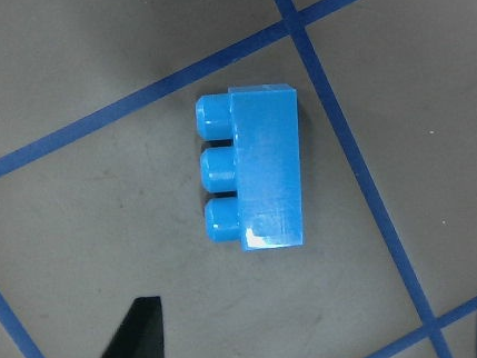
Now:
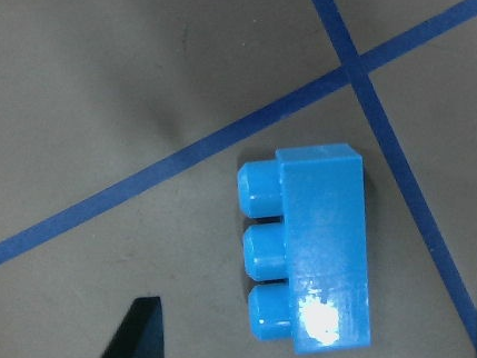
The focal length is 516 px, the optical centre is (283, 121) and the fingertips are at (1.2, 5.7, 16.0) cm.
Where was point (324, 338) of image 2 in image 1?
[265, 240]
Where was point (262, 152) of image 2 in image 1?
[217, 89]
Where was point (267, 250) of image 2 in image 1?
[220, 167]
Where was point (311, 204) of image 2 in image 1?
[255, 128]
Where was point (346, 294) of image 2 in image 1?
[283, 202]
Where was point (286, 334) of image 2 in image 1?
[235, 235]
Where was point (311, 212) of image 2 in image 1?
[255, 135]
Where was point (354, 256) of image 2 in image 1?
[289, 171]
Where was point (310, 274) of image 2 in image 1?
[255, 186]
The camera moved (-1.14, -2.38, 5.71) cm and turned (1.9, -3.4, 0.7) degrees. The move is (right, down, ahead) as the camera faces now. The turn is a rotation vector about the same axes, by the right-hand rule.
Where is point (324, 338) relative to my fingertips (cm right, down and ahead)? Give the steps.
In image 1: (265, 240)
Lens distortion: small
Without the rotation = (265, 240) rotated by (-1.9, 3.4, -0.7) degrees = (297, 258)
Disparity in y = 258 − 338 = -80 px
Pixels from centre = 258 − 121 = 137 px
Depth = (focal length × move down − pixels from centre × move ahead) / disparity = (516 × (-2.38) − 137 × 5.71) / (-80) = (-1228.08 − 782.27) / (-80) = -2010.35 / (-80) = 25.1 cm
Right of the camera = (x − centre x) × depth / focal length = (324 − 283) × 25.1 / 516 = 2.0 cm
Down from the camera = (y − centre y) × depth / focal length = (338 − 121) × 25.1 / 516 = 10.6 cm
Offset = (right, down, depth) − fingertips = (2.0, 10.6, 25.1) − (1.2, 5.7, 16.0) = (0.8, 4.9, 9.1) cm
Is that point where the fingertips would close? no
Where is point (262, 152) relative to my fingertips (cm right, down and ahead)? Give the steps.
In image 1: (217, 89)
Lens distortion: small
Without the rotation = (217, 89) rotated by (-1.9, 3.4, -0.7) degrees = (248, 107)
Disparity in y = 107 − 152 = -45 px
Pixels from centre = 107 − 121 = -14 px
Depth = (focal length × move down − pixels from centre × move ahead) / disparity = (516 × (-2.38) − (-14) × 5.71) / (-45) = (-1228.08 − (-79.94)) / (-45) = -1148.14 / (-45) = 25.5 cm
Right of the camera = (x − centre x) × depth / focal length = (262 − 283) × 25.5 / 516 = -1.0 cm
Down from the camera = (y − centre y) × depth / focal length = (152 − 121) × 25.5 / 516 = 1.5 cm
Offset = (right, down, depth) − fingertips = (-1.0, 1.5, 25.5) − (1.2, 5.7, 16.0) = (-2.2, -4.2, 9.5) cm
Is that point where the fingertips would close? no
